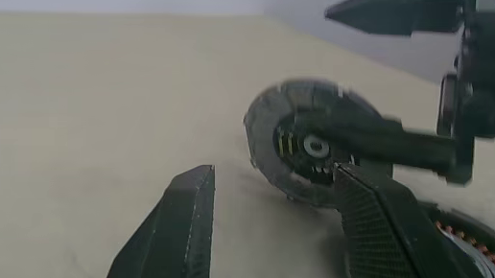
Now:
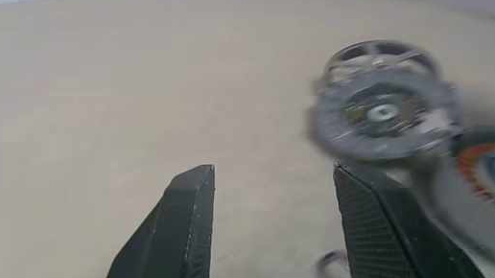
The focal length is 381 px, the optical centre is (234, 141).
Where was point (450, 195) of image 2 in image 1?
hidden
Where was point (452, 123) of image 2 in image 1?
hidden
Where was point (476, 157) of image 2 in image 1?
hidden
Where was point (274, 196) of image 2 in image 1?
hidden
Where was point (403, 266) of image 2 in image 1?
on the gripper
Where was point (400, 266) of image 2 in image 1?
on the gripper
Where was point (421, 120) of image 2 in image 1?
hidden
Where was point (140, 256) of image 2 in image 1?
on the gripper
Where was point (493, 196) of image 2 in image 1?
hidden
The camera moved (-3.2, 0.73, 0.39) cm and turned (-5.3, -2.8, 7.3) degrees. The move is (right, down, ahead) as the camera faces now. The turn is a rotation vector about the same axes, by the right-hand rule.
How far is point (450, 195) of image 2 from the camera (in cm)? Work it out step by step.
Match in image 1: hidden, so can't triangulate
Depth by eye ~ 18.3 cm
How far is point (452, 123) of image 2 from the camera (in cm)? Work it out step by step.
Match in image 1: hidden, so can't triangulate
Depth by eye ~ 22.2 cm
